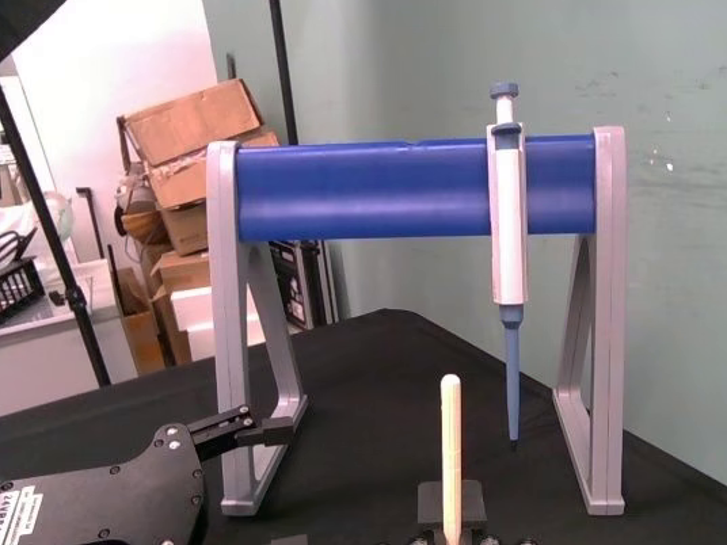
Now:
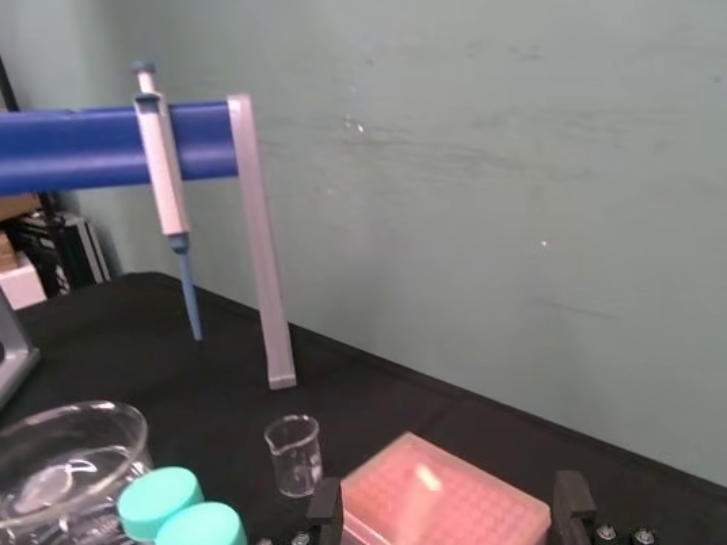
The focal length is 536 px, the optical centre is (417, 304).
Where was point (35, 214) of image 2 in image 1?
hidden
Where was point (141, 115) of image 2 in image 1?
[496, 151]
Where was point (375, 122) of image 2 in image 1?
[693, 160]
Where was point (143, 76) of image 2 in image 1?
[502, 102]
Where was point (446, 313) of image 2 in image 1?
out of view
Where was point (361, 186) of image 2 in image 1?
[657, 235]
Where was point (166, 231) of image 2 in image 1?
[503, 299]
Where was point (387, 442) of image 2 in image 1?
out of view
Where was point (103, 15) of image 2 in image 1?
[374, 44]
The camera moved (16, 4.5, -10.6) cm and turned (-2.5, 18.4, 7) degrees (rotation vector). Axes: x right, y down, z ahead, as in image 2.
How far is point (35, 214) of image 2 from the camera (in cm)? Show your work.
Match in image 1: hidden, so can't triangulate
Estimated depth ~ 159.1 cm
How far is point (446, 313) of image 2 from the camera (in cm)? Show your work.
Match in image 1: out of view, so can't triangulate
Estimated depth ~ 87.6 cm
